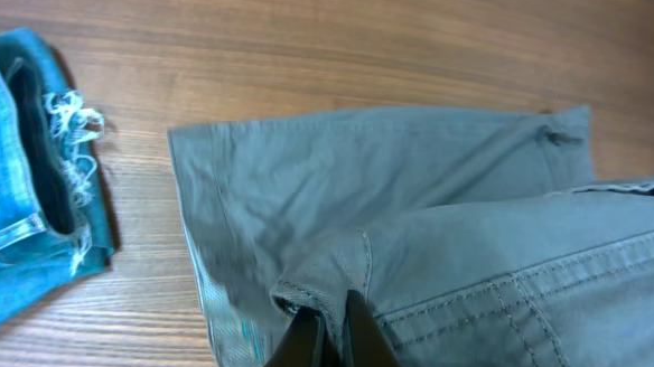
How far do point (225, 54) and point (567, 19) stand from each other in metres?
0.504

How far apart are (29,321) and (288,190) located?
22.4 centimetres

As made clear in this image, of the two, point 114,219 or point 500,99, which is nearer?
point 114,219

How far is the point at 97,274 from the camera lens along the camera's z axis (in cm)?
30.0

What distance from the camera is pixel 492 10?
0.494 meters

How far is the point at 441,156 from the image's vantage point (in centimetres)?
40.5

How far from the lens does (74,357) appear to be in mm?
283

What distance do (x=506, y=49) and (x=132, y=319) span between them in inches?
20.87

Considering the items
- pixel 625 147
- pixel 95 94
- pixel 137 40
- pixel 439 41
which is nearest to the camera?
pixel 95 94

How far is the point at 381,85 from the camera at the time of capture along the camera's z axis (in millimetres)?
416

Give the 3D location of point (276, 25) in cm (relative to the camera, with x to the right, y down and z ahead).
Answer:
(-5.6, -17.6, 40.2)

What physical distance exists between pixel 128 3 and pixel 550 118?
1.654 ft

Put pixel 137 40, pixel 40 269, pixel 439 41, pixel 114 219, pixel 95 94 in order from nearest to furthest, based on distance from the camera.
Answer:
pixel 40 269
pixel 114 219
pixel 95 94
pixel 137 40
pixel 439 41

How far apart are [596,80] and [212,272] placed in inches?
22.74

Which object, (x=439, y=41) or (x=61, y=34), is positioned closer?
(x=61, y=34)

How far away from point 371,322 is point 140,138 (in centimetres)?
32.6

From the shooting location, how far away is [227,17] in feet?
1.276

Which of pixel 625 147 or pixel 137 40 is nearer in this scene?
pixel 137 40

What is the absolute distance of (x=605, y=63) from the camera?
527 millimetres

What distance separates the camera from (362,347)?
0.064 metres

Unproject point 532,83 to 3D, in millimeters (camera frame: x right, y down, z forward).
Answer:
(278, -136, 479)

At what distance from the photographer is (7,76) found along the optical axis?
277mm

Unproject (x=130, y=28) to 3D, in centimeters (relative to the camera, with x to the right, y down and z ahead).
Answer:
(-19.4, -15.3, 36.0)
